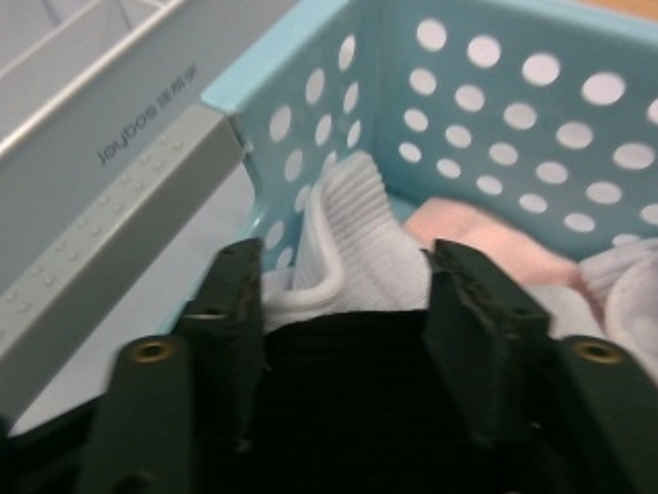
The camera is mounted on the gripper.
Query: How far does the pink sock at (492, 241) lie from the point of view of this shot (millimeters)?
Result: about 154 millimeters
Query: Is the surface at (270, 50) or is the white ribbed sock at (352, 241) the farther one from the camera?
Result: the white ribbed sock at (352, 241)
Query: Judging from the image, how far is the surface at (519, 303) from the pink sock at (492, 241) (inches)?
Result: about 3 inches
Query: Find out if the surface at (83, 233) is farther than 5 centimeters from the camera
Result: yep
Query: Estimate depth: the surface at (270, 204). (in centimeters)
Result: about 12 centimeters
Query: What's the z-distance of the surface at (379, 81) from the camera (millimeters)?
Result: about 140 millimeters
